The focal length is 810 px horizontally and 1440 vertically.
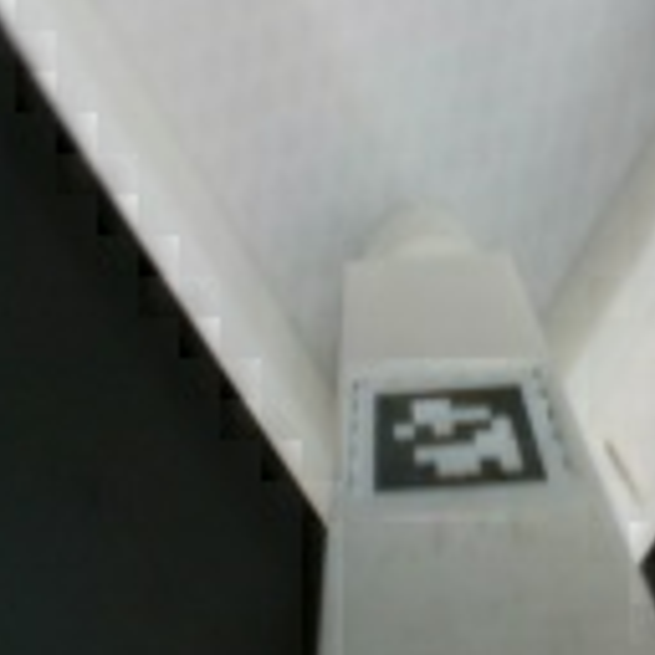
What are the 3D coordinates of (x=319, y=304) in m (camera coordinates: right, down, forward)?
(-0.002, -0.003, 0.181)

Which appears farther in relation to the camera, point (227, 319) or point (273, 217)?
point (273, 217)

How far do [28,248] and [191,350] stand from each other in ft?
0.117

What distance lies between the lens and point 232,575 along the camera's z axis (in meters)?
0.192

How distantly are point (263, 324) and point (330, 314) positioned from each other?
22 millimetres

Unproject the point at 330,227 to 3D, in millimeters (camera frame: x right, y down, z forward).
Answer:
(1, -12, 179)

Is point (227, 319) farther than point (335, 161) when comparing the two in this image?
No

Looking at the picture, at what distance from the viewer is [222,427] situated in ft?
0.614

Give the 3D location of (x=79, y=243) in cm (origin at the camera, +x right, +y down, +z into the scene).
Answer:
(-5.3, -1.0, 18.3)

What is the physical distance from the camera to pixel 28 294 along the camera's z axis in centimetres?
18.4

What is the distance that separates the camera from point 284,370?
162 mm

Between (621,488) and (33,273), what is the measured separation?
0.417 feet

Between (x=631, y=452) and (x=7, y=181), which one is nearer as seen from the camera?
(x=631, y=452)

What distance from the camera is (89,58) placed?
0.509ft

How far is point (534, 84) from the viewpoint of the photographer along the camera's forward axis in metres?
0.173

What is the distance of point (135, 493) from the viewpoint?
0.190 meters

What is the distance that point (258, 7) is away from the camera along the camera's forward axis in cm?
17.3

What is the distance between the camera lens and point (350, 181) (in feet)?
0.582

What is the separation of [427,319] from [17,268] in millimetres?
102

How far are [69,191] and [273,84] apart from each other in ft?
0.149

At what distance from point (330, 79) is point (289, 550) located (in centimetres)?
6.2
